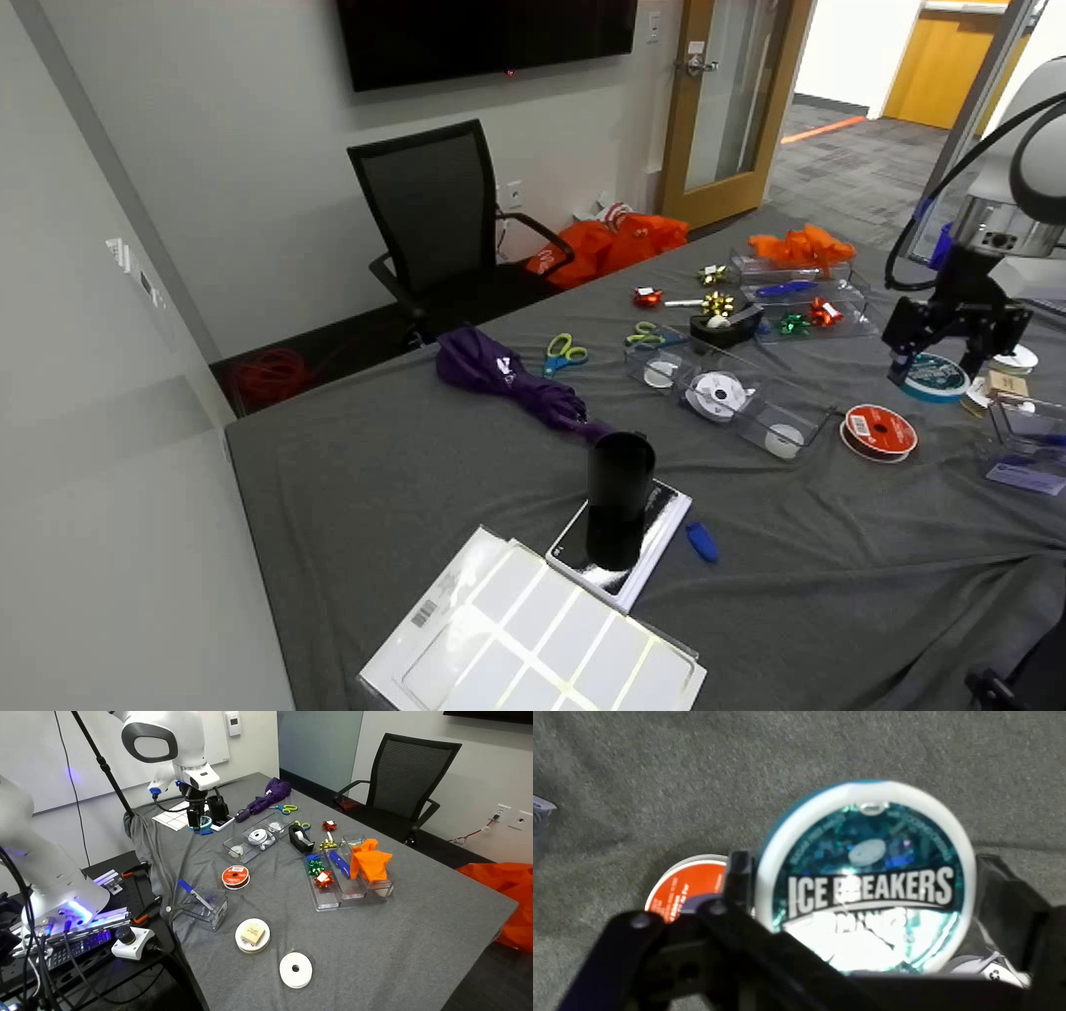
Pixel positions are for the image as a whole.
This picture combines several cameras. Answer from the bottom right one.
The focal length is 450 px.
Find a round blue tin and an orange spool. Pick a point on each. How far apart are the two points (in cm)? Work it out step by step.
Round blue tin: pixel (867, 851), depth: about 15.4 cm
Orange spool: pixel (679, 889), depth: about 35.6 cm
Offset in the image plane: about 11.9 cm
Depth offset = 35.6 - 15.4 = 20.2 cm
Distance = sqrt(offset in the image plane^2 + depth offset^2) = sqrt(11.9^2 + 20.2^2) = 23.4 cm
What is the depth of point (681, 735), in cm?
35.9
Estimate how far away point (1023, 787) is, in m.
0.399
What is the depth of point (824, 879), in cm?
15.3
